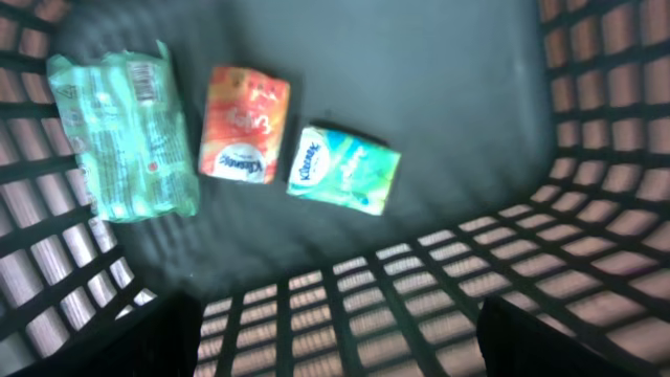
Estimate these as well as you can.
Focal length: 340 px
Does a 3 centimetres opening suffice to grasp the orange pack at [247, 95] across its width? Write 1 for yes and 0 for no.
0
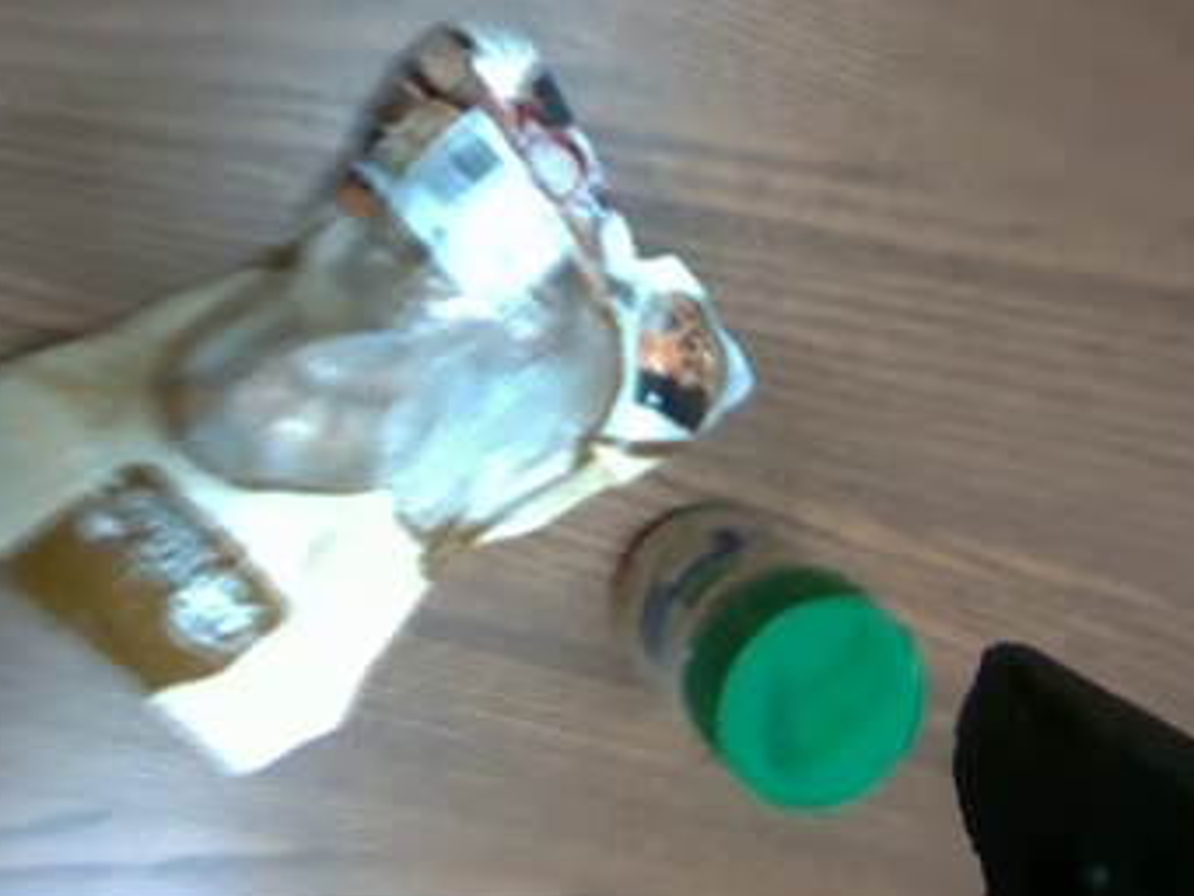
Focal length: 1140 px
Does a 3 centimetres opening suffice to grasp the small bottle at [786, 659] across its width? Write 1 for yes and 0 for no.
0
